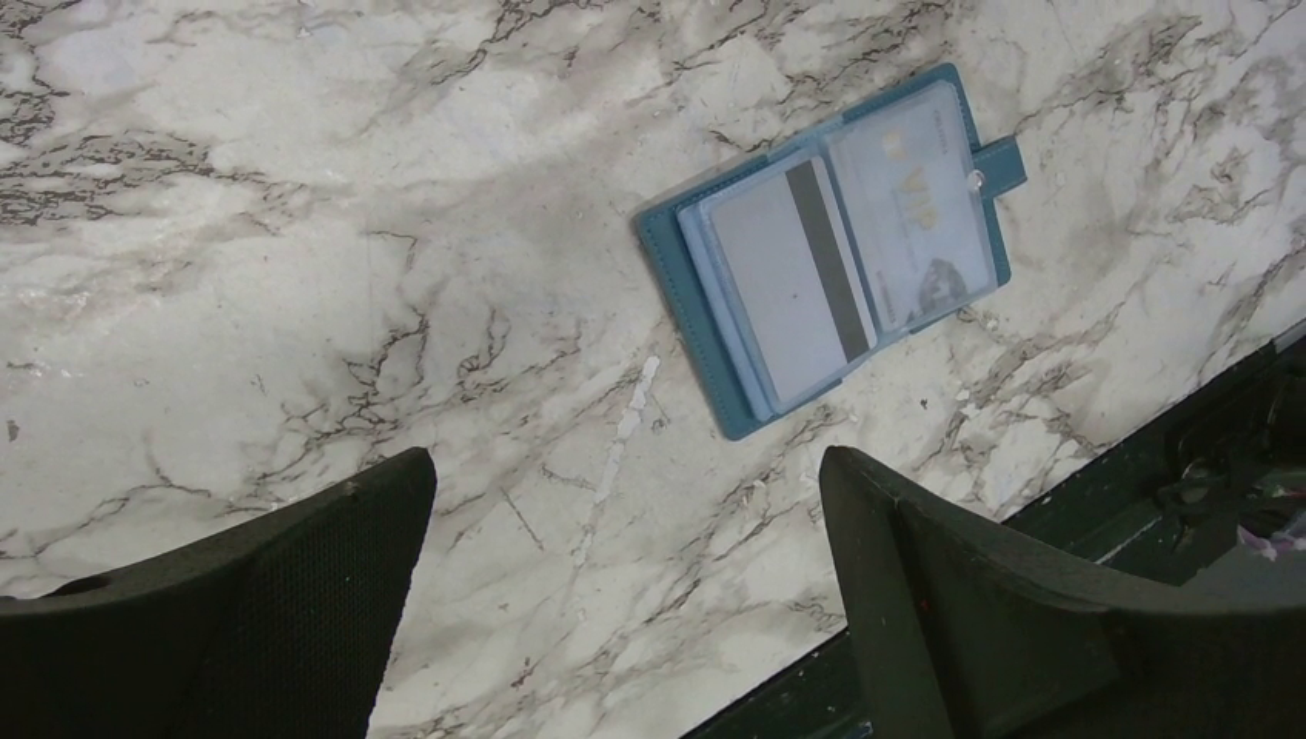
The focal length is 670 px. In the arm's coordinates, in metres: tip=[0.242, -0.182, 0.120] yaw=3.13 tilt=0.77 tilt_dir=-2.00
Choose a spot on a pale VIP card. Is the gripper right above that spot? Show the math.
Pale VIP card: at (900, 154)
Where the gripper would land: (526, 377)
Error right in the picture ≈ 0.153 m
Error up in the picture ≈ 0.087 m
Picture right, in the arm's axes = (cos(yaw), sin(yaw)) = (cos(3.13), sin(3.13)) = (-1.000, 0.012)
Picture up, in the arm's axes = (-sin(yaw), cos(yaw)) = (-0.012, -1.000)
Move = error right × picture right + error up × picture up = 0.153 × (-1.000, 0.012) + 0.087 × (-0.012, -1.000) = (-0.154, -0.085) m
Goal = tip + move = (0.242, -0.182) + (-0.154, -0.085) = (0.088, -0.267) m
Distance to move = √((-0.154)² + (-0.085)²) = 0.176 m
Lined up (within 0.02 m)? 0.176 ≥ 0.02, so no
